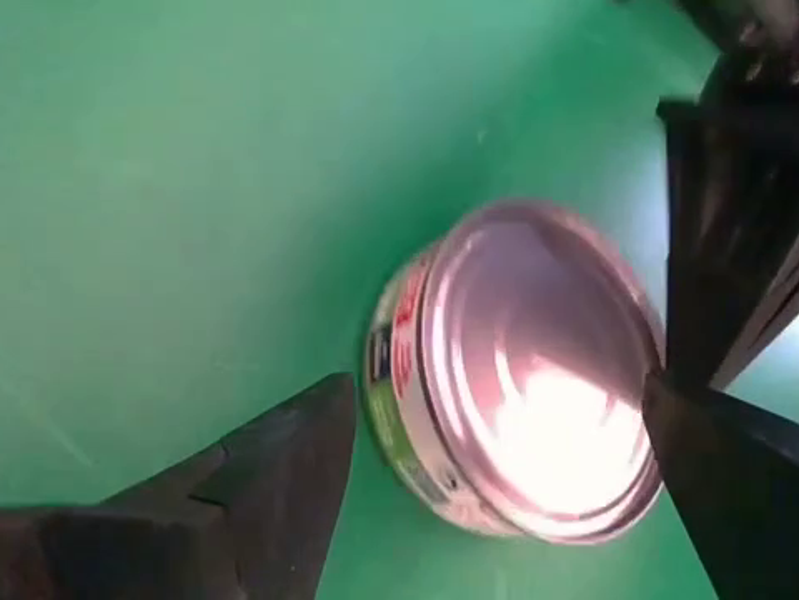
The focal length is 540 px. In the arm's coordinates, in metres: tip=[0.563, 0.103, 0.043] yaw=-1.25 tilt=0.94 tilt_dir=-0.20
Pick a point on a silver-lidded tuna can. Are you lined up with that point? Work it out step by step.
Silver-lidded tuna can: pixel (518, 335)
Where the gripper would land if it went straight down: (474, 403)
Gap right in the picture: about 0.014 m
Gap up in the picture: about 0.019 m
Picture right, in the arm's axes = (cos(yaw), sin(yaw)) = (cos(-1.25), sin(-1.25)) = (0.315, -0.949)
Picture up, in the arm's axes = (-sin(yaw), cos(yaw)) = (0.949, 0.315)
Move = gap right * picture right + gap up * picture up = 0.014 * (0.315, -0.949) + 0.019 * (0.949, 0.315) = (0.022, -0.007) m
Target = tip + move = (0.563, 0.103) + (0.022, -0.007) = (0.585, 0.096) m
Distance to move = sqrt(0.022^2 + (-0.007)^2) = 0.023 m
Lined up (within 0.02 m)? 0.023 >= 0.02, so no
